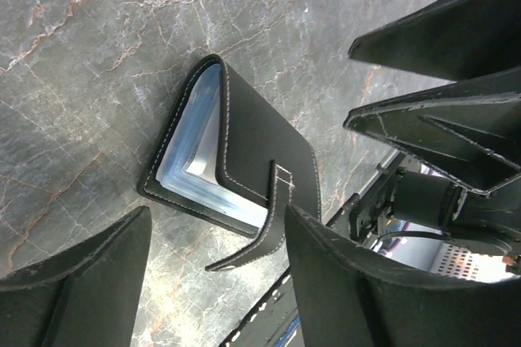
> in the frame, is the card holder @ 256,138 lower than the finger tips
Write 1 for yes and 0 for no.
0
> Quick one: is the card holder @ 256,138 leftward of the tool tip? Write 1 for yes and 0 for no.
0
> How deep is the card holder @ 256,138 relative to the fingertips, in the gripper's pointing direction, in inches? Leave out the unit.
1.4
